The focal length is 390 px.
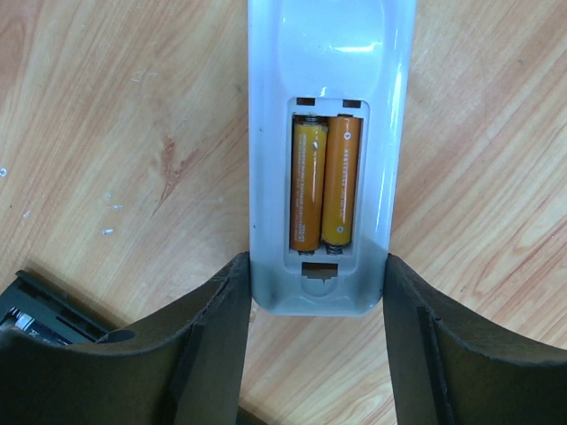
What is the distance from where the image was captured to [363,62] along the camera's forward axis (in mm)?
107

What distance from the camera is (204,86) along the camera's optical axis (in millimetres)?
134

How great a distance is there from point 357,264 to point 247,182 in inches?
1.97

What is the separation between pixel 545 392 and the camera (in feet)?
0.145

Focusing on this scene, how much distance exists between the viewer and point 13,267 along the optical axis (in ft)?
0.525

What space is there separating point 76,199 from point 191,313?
85 millimetres

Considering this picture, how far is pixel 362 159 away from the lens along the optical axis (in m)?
0.117

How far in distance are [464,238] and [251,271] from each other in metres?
0.083

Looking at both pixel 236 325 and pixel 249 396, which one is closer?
pixel 236 325

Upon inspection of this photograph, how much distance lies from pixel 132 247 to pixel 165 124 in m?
0.050

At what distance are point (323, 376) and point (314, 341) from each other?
19 mm

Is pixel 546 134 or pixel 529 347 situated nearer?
pixel 529 347

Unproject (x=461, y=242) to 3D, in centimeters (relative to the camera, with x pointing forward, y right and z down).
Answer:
(14.7, 7.1, 1.2)

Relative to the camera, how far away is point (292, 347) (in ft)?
0.546

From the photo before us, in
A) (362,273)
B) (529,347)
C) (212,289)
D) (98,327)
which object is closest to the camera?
(529,347)

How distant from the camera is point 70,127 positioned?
0.463 ft

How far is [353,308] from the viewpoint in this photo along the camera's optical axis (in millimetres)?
135

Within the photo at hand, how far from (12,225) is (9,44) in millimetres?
64

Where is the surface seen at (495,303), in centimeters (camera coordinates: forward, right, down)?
(15.5, 9.0, 3.9)

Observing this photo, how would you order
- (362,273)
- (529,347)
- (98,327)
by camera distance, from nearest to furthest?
(529,347)
(362,273)
(98,327)

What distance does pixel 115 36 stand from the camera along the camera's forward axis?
0.429 feet

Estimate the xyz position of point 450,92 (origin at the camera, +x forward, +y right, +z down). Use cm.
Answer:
(13.0, 5.8, -4.2)
